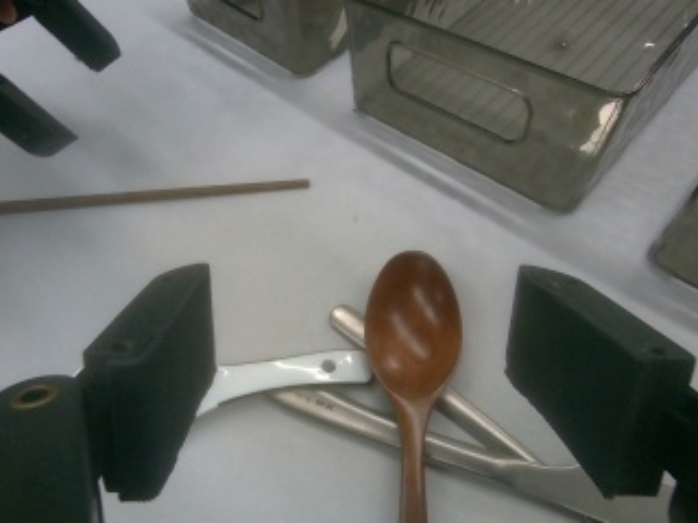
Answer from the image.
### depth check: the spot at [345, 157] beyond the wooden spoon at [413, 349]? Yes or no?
yes

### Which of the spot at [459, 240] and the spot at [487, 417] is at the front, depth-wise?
the spot at [487, 417]

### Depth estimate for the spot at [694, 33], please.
218mm

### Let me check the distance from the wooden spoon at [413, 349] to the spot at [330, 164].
137mm

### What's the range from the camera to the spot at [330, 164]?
288mm

